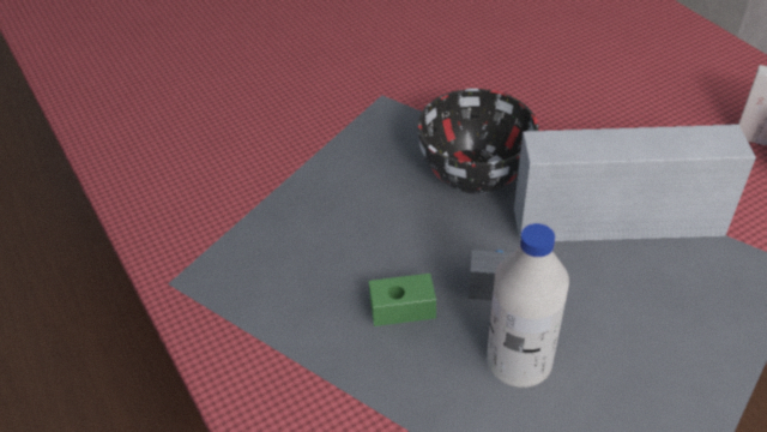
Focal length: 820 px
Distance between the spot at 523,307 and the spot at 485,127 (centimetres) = 39.7
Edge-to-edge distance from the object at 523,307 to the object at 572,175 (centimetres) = 13.3
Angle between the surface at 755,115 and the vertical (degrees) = 0
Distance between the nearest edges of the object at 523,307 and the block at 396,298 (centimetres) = 6.8
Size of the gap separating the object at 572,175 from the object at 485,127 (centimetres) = 1.0
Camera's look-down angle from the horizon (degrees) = 45
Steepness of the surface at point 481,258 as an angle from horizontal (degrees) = 0
